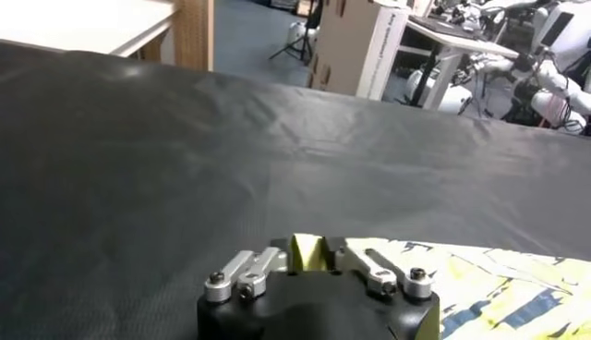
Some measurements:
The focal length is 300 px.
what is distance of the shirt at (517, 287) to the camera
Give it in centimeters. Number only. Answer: 21.4
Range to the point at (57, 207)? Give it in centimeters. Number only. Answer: 22.9
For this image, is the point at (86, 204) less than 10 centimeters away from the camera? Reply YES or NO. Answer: NO
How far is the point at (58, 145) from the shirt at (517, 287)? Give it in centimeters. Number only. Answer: 40.4
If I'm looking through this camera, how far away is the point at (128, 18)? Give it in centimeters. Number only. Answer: 68.2
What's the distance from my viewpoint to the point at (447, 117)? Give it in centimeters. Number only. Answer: 52.2
